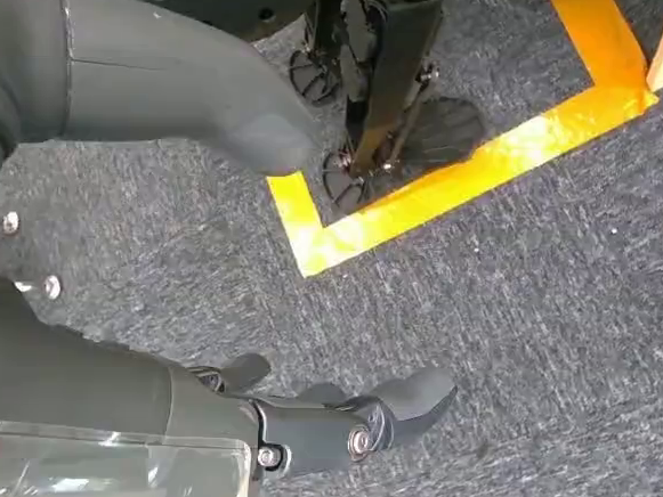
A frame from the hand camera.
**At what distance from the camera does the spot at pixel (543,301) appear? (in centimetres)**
63.3

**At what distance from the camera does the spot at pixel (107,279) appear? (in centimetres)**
93.2

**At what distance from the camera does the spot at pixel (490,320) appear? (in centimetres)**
65.5

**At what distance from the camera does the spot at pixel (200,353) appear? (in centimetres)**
83.1

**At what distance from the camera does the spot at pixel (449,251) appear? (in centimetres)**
68.7

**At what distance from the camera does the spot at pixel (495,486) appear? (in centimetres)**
62.8

